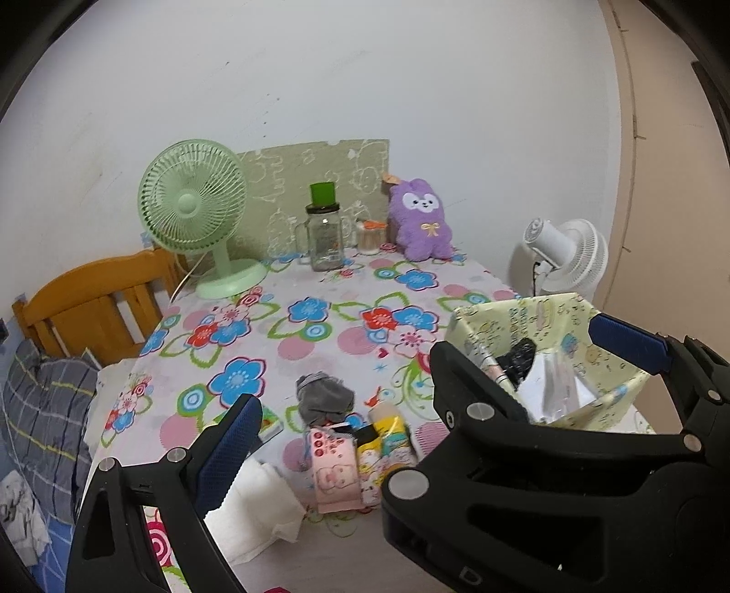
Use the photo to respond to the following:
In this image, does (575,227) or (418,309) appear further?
(575,227)

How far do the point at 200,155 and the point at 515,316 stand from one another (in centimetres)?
52.0

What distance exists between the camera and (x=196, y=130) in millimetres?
462

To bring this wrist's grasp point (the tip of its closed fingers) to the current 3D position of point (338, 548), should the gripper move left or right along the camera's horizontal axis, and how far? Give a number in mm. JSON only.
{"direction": "left", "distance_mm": 23}

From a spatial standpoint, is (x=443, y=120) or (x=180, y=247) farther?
(x=443, y=120)

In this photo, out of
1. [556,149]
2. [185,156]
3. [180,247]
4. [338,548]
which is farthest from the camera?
[556,149]

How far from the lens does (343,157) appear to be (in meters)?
0.603

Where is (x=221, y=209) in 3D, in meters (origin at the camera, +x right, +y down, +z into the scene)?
(-0.252, -0.190, 0.412)

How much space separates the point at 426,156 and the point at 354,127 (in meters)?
0.204

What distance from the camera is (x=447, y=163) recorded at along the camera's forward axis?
0.659 meters

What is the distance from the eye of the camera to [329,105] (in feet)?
1.705

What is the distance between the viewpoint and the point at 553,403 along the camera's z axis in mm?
263

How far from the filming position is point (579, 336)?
0.932 feet

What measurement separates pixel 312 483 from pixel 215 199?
1.461 ft

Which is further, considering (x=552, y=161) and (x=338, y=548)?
(x=552, y=161)

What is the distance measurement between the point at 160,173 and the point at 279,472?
0.487m

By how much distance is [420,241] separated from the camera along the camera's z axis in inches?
23.87

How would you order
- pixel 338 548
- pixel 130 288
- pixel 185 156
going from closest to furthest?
pixel 338 548
pixel 185 156
pixel 130 288

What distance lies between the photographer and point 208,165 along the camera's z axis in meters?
0.359

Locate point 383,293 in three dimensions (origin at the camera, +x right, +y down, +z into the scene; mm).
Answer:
(29, -47, 506)

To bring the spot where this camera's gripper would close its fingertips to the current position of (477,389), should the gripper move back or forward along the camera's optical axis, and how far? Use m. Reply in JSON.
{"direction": "back", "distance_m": 0.052}

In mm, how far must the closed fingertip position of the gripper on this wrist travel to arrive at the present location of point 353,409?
175

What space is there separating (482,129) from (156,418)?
37.63 inches

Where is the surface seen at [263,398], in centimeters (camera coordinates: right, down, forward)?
(-12.4, 9.4, 30.8)

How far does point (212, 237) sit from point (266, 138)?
29.5cm

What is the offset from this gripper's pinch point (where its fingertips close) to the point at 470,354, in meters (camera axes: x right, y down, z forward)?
(0.089, -0.004, 0.099)

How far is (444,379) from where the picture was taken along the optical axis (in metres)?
0.089
